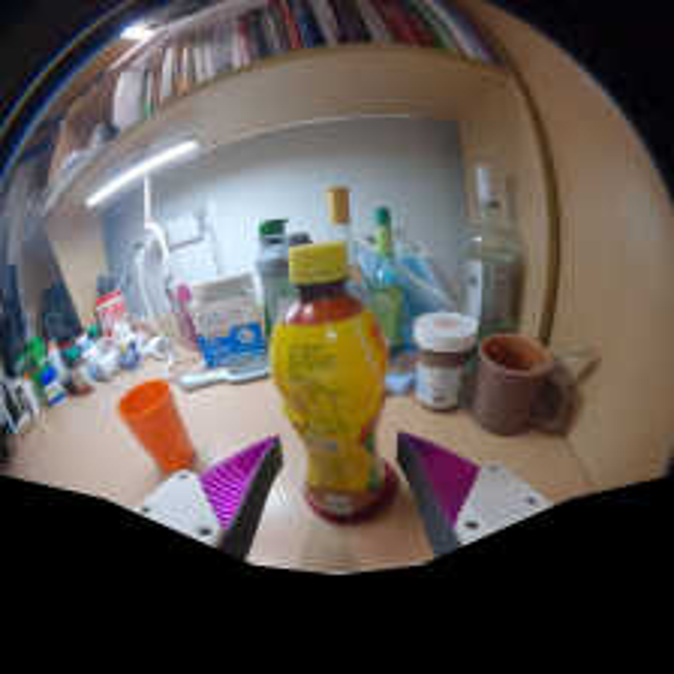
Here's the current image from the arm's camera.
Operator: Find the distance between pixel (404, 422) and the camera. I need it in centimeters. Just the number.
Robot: 30.5
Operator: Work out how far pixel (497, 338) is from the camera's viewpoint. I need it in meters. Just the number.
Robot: 0.292
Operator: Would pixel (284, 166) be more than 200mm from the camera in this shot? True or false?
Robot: True
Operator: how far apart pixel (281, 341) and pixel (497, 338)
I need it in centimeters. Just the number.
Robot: 28.2
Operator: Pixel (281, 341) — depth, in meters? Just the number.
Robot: 0.131
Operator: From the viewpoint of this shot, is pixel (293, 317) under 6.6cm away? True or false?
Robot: False
